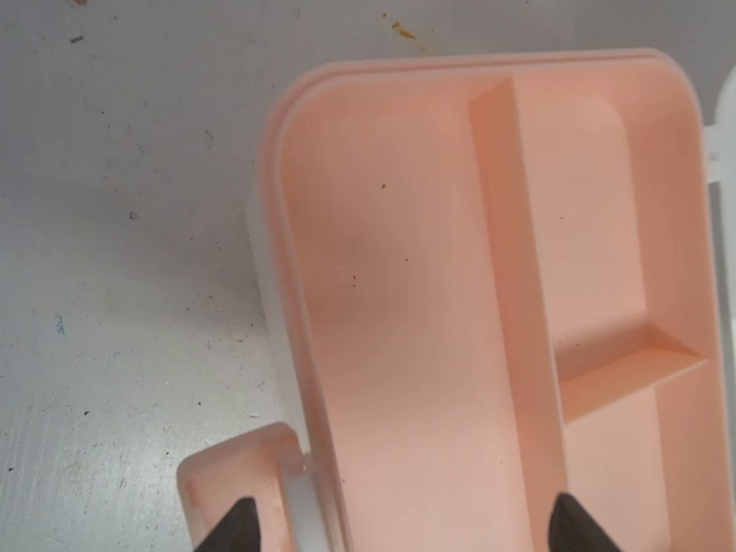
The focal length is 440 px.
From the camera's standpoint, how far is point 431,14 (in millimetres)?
263

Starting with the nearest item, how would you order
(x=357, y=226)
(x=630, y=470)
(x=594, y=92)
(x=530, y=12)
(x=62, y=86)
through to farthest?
(x=357, y=226) < (x=594, y=92) < (x=630, y=470) < (x=62, y=86) < (x=530, y=12)

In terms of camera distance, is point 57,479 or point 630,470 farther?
point 57,479

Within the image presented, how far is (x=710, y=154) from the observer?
0.158 meters

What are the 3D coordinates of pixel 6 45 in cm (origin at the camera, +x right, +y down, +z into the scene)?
(-15.9, -9.6, 19.3)

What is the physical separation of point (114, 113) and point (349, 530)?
200 mm

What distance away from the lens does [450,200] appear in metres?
0.142

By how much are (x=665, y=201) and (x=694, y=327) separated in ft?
0.151

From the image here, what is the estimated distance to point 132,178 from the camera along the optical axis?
212 millimetres

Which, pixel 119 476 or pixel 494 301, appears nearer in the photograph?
pixel 494 301

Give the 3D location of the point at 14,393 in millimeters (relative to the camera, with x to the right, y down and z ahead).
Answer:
(-158, 49, 201)

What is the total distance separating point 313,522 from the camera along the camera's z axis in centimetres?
11.6

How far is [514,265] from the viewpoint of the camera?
14.2 centimetres

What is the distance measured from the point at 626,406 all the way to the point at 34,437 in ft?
0.844

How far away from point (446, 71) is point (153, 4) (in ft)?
0.572

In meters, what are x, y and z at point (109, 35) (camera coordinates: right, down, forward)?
(-0.122, -0.107, 0.206)

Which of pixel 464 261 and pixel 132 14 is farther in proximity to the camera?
pixel 132 14

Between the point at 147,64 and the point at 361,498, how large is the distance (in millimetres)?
206

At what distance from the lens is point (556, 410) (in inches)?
5.65

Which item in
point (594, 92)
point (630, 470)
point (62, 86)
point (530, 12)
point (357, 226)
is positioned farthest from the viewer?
point (530, 12)

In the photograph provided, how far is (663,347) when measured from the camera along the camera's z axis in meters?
0.174

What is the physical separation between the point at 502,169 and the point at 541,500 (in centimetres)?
11.0

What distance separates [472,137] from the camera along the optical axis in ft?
0.467
